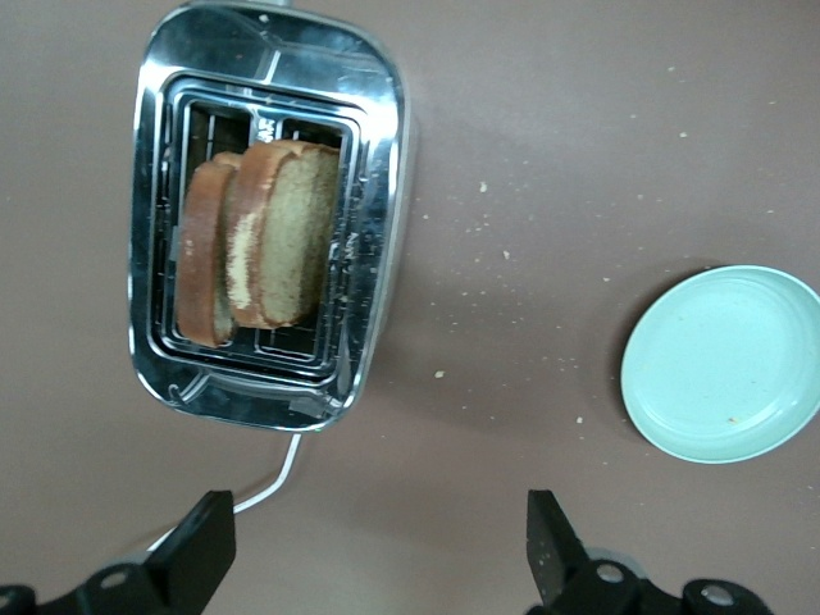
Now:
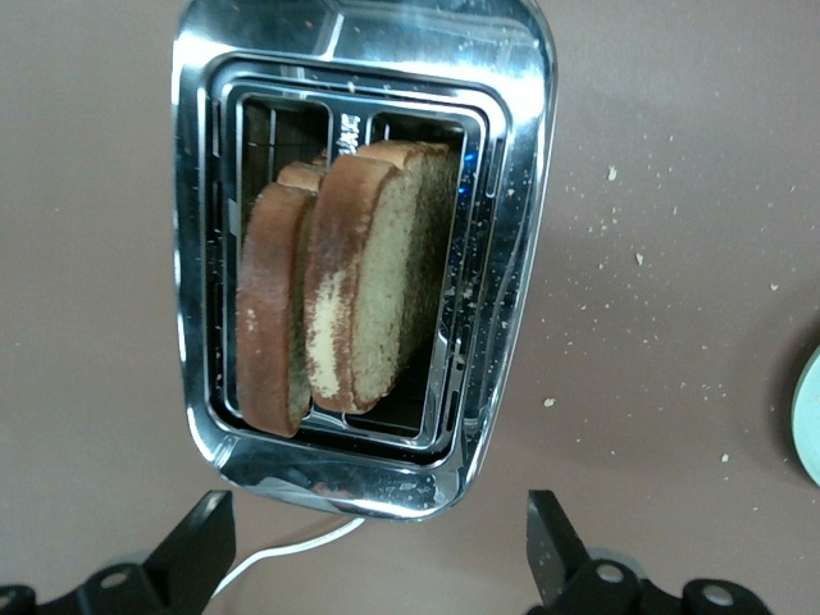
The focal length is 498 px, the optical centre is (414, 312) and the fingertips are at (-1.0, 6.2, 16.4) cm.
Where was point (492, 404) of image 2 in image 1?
[368, 331]
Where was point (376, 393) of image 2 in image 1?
[279, 318]
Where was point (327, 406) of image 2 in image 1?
[241, 319]
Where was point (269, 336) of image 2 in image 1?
[202, 260]
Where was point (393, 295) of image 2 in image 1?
[295, 247]
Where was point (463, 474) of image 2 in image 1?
[349, 390]
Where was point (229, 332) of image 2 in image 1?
[170, 276]
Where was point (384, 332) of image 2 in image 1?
[287, 272]
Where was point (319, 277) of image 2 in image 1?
[237, 217]
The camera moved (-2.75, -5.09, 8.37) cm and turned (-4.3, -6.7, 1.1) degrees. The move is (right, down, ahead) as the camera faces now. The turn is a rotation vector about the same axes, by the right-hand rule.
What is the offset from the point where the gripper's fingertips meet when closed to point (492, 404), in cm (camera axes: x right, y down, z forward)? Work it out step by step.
Same point in image 1: (368, 331)
Lens distortion: small
Corrected for the turn = (368, 331) rotated by (4.3, 6.7, -1.1) degrees = (426, 294)
Parallax in y = 294 - 404 = -110 px
Pixels from centre = 294 - 312 = -18 px
Depth = (focal length · move down - pixels from centre · move ahead) / parallax = (498 · (-5.09) - (-18) · 8.37) / (-110) = (-2534.82 - (-150.66)) / (-110) = -2384.16 / (-110) = 21.7 cm
Right of the camera = (x - centre x) · depth / focal length = (492 - 414) · 21.7 / 498 = 3.4 cm
Down from the camera = (y - centre y) · depth / focal length = (404 - 312) · 21.7 / 498 = 4.0 cm
Offset = (right, down, depth) - fingertips = (3.4, 4.0, 21.7) - (-1.0, 6.2, 16.4) = (4.4, -2.2, 5.3) cm
Would closing now pinch that exact spot? no
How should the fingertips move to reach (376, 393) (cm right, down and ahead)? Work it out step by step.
Same point in image 1: (279, 318)
Lens distortion: small
Corrected for the turn = (279, 318) rotated by (4.3, 6.7, -1.1) degrees = (339, 283)
Parallax in y = 283 - 393 = -110 px
Pixels from centre = 283 - 312 = -29 px
Depth = (focal length · move down - pixels from centre · move ahead) / parallax = (498 · (-5.09) - (-29) · 8.37) / (-110) = (-2534.82 - (-242.73)) / (-110) = -2292.09 / (-110) = 20.8 cm
Right of the camera = (x - centre x) · depth / focal length = (376 - 414) · 20.8 / 498 = -1.6 cm
Down from the camera = (y - centre y) · depth / focal length = (393 - 312) · 20.8 / 498 = 3.4 cm
Offset = (right, down, depth) - fingertips = (-1.6, 3.4, 20.8) - (-1.0, 6.2, 16.4) = (-0.6, -2.8, 4.4) cm
Would closing now pinch that exact spot? no
